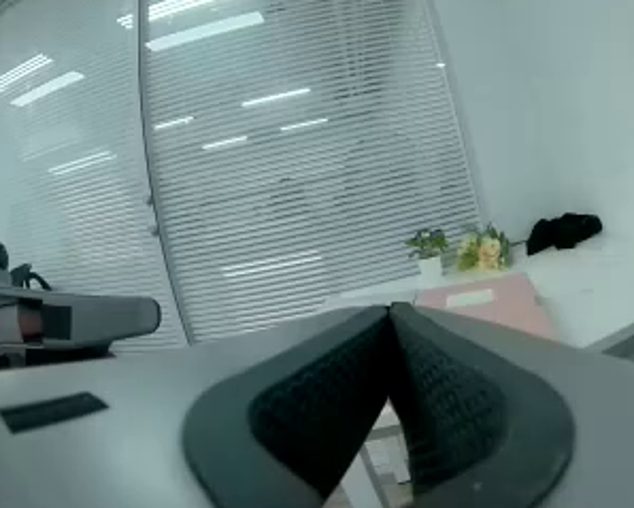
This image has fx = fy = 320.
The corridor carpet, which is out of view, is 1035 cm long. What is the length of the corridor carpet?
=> 1035 cm
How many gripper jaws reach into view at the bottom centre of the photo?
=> There are two gripper jaws.
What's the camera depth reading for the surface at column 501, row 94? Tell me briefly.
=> Maybe 0.832 m.
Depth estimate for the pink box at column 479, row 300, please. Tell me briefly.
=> I'd say 0.556 m.
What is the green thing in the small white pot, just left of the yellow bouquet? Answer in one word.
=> Plant
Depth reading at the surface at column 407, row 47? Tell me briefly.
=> Roughly 0.884 m from the viewpoint.
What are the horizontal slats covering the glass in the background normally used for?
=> They are used to block light and give privacy.
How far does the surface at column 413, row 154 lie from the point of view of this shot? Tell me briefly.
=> About 0.961 m.
